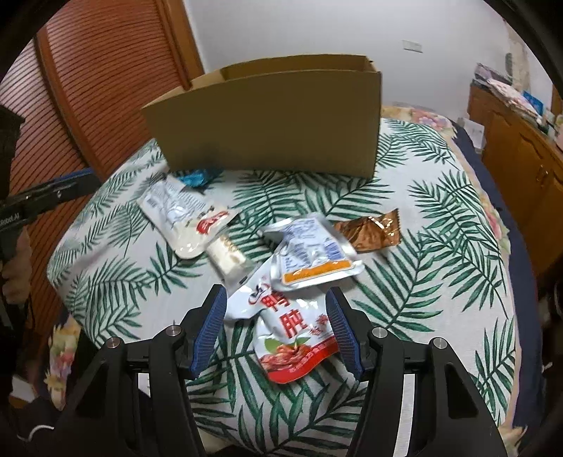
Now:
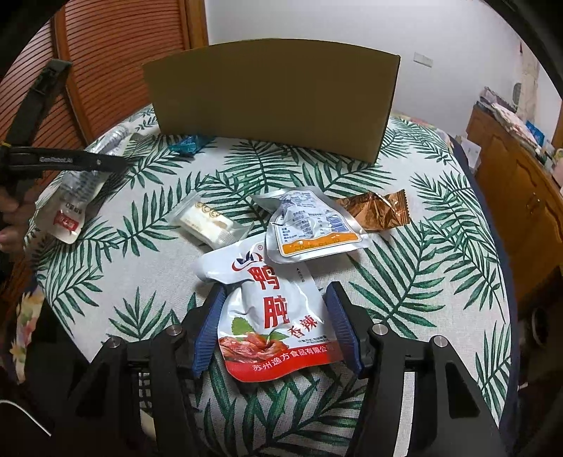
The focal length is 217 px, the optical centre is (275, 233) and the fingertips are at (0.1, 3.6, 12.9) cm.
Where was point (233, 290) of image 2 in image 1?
[256, 320]
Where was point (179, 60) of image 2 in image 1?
[179, 102]
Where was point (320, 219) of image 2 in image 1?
[317, 250]
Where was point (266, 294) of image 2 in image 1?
[280, 313]
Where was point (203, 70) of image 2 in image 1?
[202, 110]
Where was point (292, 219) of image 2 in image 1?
[293, 250]
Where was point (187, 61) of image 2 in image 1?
[187, 102]
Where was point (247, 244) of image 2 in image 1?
[257, 277]
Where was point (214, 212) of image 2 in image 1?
[233, 247]
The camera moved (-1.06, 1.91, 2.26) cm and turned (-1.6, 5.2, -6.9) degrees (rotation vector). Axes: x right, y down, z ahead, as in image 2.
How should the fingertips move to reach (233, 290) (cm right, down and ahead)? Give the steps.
Match in image 1: (256, 320)
Lens distortion: too large to triangulate
Depth ≈ 11.4 cm
Right of the camera ≈ -2.3 cm
Down from the camera ≈ 3.2 cm
From the fingertips = (right, down, depth) - fingertips = (-2.3, 3.2, 11.4) - (0.1, 3.6, 12.9) = (-2.4, -0.4, -1.5) cm
Between the fingers? maybe
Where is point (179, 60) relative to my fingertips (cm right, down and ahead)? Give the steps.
Match in image 1: (179, 102)
Lens distortion: too large to triangulate
Depth ≈ 17.0 cm
Right of the camera ≈ -11.0 cm
Down from the camera ≈ -19.7 cm
From the fingertips = (right, down, depth) - fingertips = (-11.0, -19.7, 17.0) - (0.1, 3.6, 12.9) = (-11.1, -23.3, 4.1) cm
Between the fingers? no
